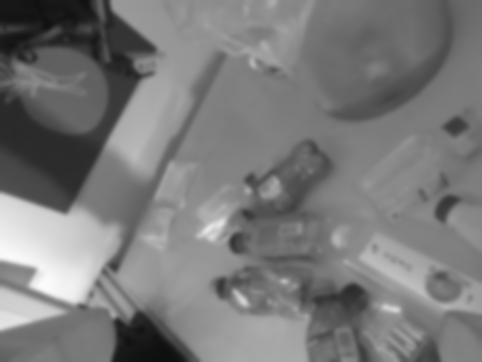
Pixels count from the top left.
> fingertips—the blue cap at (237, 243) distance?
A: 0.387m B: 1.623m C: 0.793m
A
